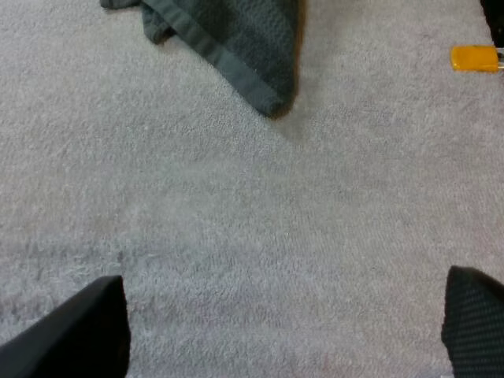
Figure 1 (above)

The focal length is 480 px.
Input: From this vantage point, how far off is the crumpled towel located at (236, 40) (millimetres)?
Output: 401 millimeters.
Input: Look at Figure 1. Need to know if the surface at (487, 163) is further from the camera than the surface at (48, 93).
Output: No.
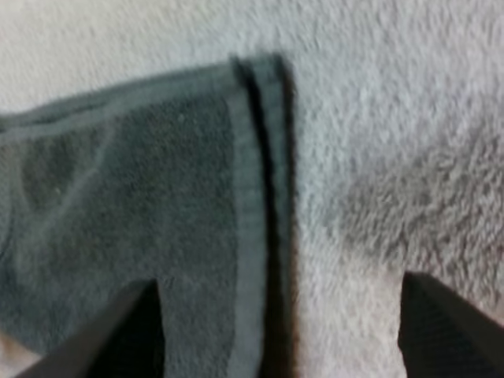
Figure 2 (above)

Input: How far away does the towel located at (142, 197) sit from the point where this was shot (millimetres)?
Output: 232 millimeters.
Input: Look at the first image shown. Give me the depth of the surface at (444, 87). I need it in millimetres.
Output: 371 millimeters.
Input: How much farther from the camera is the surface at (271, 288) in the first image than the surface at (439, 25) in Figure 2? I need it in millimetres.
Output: 154 millimeters.
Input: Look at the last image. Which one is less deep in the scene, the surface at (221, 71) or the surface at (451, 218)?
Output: The surface at (451, 218).
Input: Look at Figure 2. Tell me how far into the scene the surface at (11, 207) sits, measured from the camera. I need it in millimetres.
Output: 316 millimeters.
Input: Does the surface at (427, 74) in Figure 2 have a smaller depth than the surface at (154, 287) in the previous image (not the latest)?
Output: Yes.
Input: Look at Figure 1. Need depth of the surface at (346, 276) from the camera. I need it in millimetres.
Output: 289 millimeters.
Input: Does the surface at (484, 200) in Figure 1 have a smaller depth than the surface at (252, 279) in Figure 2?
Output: No.
